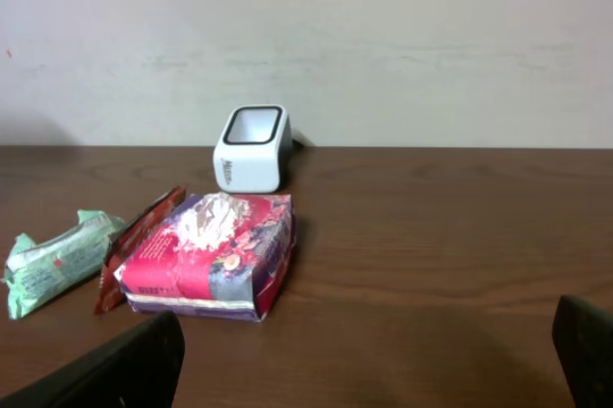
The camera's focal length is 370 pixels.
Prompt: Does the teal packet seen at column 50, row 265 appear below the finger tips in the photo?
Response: No.

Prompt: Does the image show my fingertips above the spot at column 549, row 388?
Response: Yes.

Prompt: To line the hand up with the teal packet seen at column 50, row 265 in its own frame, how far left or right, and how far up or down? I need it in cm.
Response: You'd move 28.1 cm to the left and 11.8 cm down.

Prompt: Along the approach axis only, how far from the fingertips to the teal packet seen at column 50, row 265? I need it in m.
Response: About 0.203 m, forward only.

